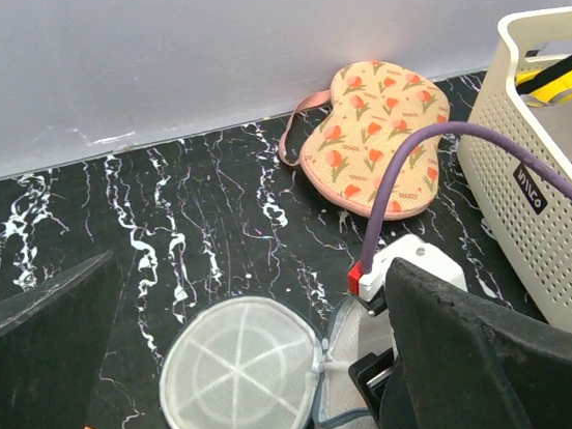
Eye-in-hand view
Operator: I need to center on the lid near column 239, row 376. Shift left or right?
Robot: left
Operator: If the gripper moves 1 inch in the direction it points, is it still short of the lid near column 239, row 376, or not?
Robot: yes
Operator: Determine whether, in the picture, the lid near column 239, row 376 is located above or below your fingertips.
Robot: below
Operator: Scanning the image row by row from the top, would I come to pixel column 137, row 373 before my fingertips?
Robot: no
